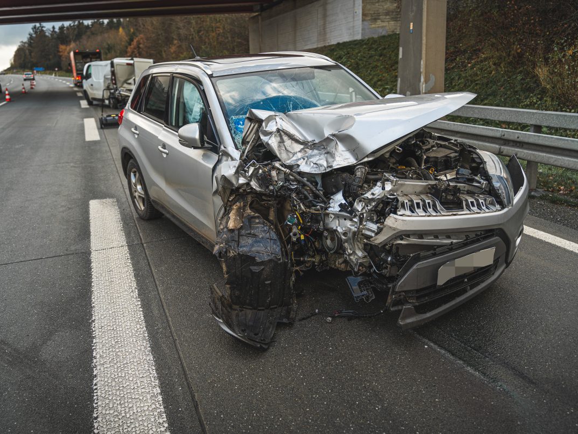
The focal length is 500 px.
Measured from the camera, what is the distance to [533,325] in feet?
11.2

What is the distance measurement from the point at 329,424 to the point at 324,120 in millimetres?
2003

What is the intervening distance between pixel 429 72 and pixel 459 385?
8.89 meters

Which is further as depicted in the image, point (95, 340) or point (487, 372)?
point (95, 340)

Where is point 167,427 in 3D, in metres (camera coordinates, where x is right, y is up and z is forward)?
(-0.64, -1.12, 2.67)

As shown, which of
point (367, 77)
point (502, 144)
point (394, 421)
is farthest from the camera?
point (367, 77)

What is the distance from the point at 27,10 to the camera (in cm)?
3112

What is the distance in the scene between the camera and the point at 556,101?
10.2 meters

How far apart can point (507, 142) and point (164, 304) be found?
4827 mm

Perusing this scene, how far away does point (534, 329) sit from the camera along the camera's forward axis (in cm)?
337

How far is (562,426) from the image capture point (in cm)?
248

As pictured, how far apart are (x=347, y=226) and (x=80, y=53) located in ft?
155

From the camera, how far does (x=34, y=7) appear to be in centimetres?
3013

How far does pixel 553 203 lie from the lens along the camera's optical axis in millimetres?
5998

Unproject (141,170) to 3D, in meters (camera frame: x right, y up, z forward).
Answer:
(-1.66, 0.53, 5.65)

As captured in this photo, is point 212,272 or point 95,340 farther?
point 212,272

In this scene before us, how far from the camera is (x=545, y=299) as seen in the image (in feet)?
12.3

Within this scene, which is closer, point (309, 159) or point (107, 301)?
point (309, 159)

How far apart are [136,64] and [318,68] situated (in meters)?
17.5

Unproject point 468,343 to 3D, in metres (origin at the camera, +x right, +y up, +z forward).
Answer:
(1.17, -0.82, 3.24)

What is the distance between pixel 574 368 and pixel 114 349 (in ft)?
9.61

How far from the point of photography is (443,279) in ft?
10.1

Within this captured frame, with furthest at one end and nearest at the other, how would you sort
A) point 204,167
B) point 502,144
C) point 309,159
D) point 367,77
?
point 367,77, point 502,144, point 204,167, point 309,159
